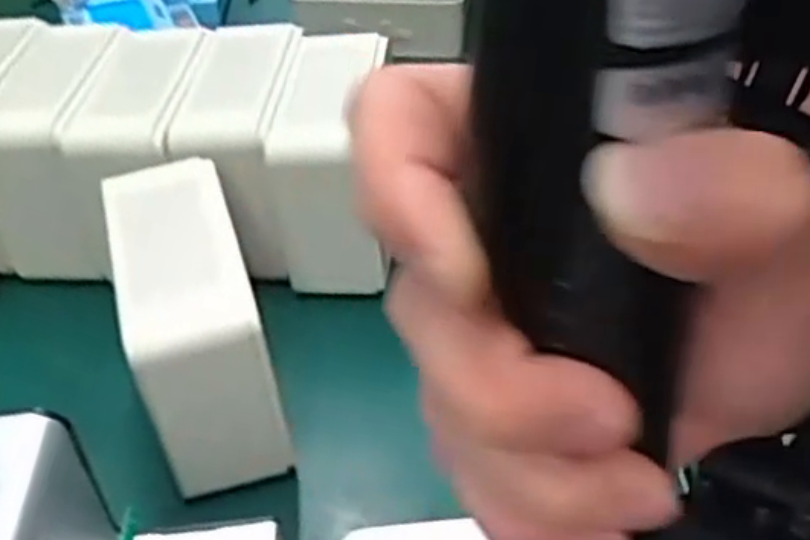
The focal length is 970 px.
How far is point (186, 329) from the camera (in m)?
0.44
